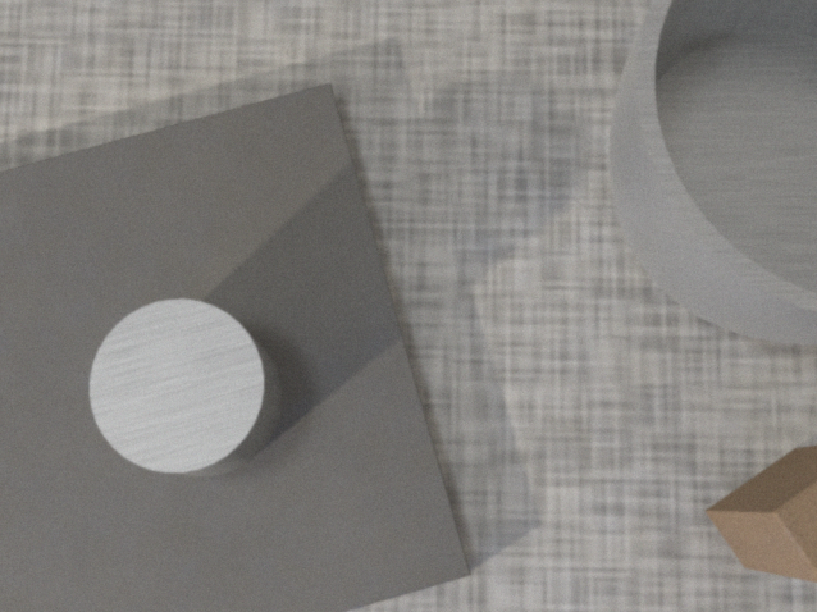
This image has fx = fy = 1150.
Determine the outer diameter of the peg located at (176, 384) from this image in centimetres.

5

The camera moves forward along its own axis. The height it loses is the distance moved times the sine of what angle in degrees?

80

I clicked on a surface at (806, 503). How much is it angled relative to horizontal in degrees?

1

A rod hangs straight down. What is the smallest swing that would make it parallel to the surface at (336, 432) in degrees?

90

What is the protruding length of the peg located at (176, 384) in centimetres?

4

